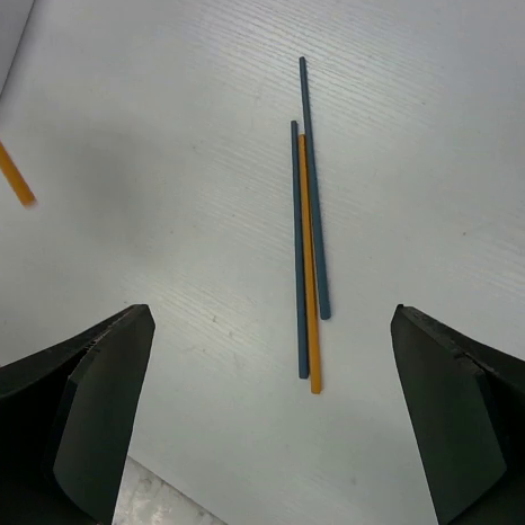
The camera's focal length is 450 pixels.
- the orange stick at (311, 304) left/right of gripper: Right
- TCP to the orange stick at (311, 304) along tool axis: 100 mm
